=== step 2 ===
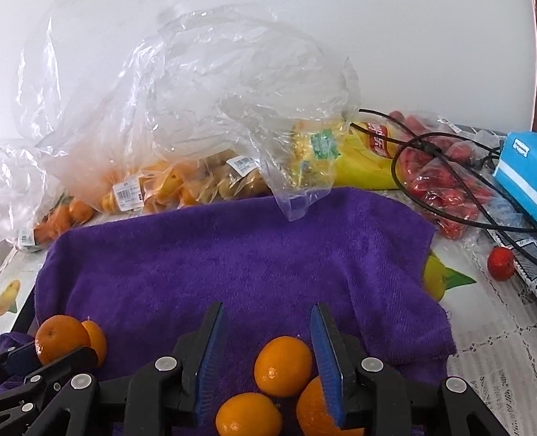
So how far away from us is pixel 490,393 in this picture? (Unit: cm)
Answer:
11.0
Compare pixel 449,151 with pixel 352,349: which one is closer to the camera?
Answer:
pixel 352,349
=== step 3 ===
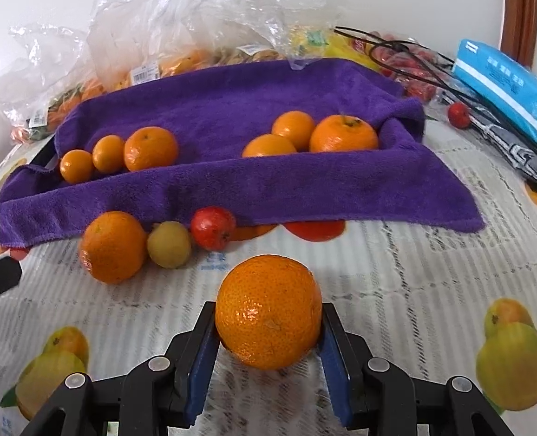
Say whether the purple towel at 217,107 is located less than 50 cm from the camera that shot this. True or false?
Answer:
true
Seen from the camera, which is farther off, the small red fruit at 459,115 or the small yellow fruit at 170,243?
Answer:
small red fruit
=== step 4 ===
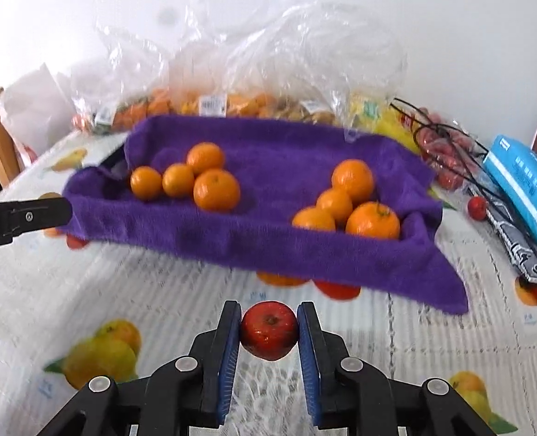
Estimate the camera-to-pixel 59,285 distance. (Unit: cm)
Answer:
19.3
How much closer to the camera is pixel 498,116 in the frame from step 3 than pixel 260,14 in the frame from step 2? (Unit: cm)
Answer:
7.6
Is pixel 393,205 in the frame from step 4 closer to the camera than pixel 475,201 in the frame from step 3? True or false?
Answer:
false
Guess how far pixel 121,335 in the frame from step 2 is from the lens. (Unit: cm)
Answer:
19.6
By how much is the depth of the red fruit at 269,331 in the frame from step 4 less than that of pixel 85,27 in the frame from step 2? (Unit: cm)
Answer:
19.1
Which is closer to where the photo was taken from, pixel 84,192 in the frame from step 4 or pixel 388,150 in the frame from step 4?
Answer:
pixel 84,192 in the frame from step 4
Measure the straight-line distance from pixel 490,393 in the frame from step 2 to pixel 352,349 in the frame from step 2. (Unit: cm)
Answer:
13.2
